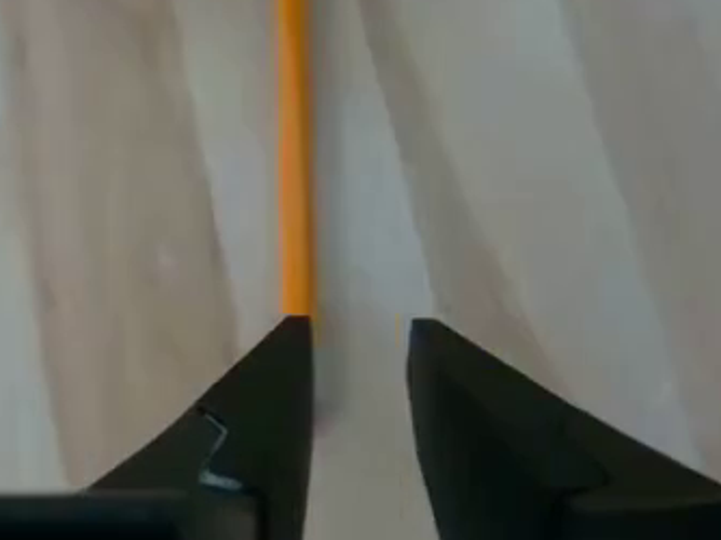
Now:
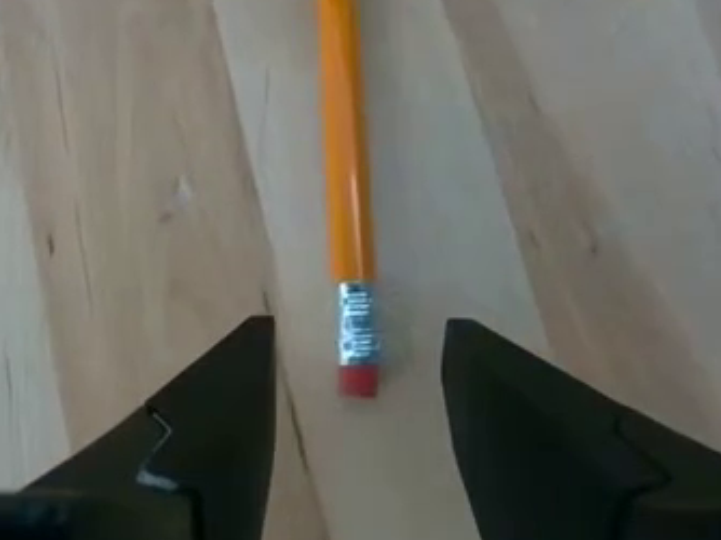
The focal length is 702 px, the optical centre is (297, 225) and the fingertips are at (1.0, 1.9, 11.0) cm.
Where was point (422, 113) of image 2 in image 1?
[362, 197]
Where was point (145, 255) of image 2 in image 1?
[130, 311]
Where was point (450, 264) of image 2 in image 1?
[379, 322]
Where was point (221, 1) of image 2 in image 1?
[197, 91]
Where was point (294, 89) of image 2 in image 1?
[257, 173]
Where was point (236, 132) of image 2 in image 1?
[208, 210]
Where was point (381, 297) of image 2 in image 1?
[323, 346]
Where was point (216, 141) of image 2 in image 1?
[191, 217]
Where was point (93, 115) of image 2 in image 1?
[88, 189]
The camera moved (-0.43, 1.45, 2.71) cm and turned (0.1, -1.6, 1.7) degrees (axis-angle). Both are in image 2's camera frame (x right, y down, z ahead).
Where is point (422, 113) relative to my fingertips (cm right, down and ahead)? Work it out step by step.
Same point in image 1: (362, 197)
Lens distortion: small
With the camera's turn undone = (362, 197) rotated by (-0.1, 1.6, -1.7) degrees = (381, 196)
Shift in y = 196 - 113 = 83 px
Pixels from centre = 196 - 225 = -29 px
Depth = (focal length * move down - pixels from centre * move ahead) / shift = (702 * 1.45 - (-29) * 2.71) / 83 = (1017.9 - (-78.59)) / 83 = 1096.49 / 83 = 13.2 cm
Right of the camera = (x - centre x) * depth / focal length = (422 - 297) * 13.2 / 702 = 2.4 cm
Down from the camera = (y - centre y) * depth / focal length = (113 - 225) * 13.2 / 702 = -2.1 cm
Offset = (right, down, depth) - fingertips = (2.4, -2.1, 13.2) - (1.0, 1.9, 11.0) = (1.4, -4.0, 2.2) cm
Between the fingers? no
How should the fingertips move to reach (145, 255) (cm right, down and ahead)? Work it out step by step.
Same point in image 1: (130, 311)
Lens distortion: small
With the camera's turn undone = (130, 311) rotated by (-0.1, 1.6, -1.7) degrees = (153, 316)
Shift in y = 316 - 255 = 61 px
Pixels from centre = 316 - 225 = 91 px
Depth = (focal length * move down - pixels from centre * move ahead) / shift = (702 * 1.45 - 91 * 2.71) / 61 = (1017.9 - 246.61) / 61 = 771.29 / 61 = 12.6 cm
Right of the camera = (x - centre x) * depth / focal length = (145 - 297) * 12.6 / 702 = -2.7 cm
Down from the camera = (y - centre y) * depth / focal length = (255 - 225) * 12.6 / 702 = 0.5 cm
Offset = (right, down, depth) - fingertips = (-2.7, 0.5, 12.6) - (1.0, 1.9, 11.0) = (-3.7, -1.4, 1.6) cm
Between the fingers? no
